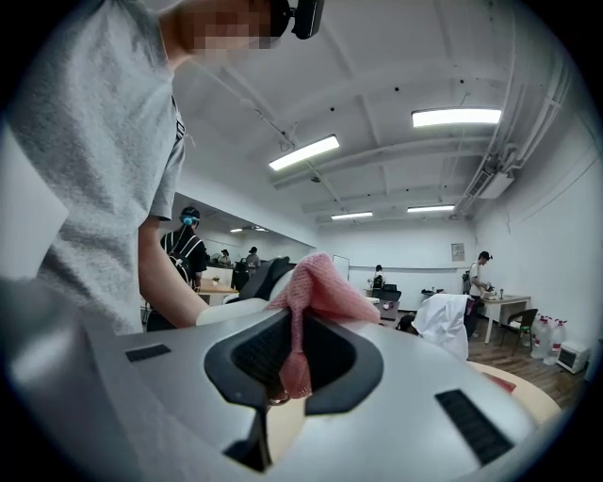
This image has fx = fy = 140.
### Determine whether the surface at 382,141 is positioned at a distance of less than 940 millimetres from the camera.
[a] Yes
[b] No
[b] No

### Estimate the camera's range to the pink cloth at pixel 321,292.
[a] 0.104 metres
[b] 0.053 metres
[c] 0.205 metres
[a] 0.104 metres

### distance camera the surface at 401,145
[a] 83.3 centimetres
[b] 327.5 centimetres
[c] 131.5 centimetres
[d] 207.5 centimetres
[d] 207.5 centimetres

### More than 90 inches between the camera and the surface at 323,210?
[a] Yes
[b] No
[a] Yes

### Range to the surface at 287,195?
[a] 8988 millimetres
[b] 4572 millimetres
[b] 4572 millimetres

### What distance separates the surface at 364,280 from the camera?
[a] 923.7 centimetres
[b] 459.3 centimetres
[b] 459.3 centimetres

